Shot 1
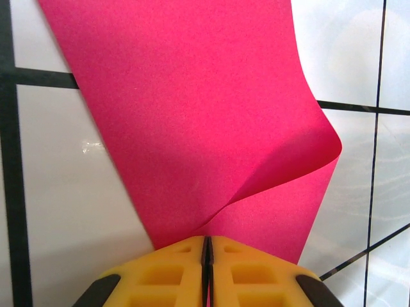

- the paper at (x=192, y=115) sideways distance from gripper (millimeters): 5 to the left
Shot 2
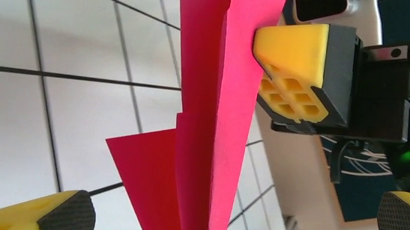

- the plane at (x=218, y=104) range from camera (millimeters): 124
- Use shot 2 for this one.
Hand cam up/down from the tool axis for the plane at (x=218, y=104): up
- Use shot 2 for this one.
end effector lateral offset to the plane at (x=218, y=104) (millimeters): 7 to the left
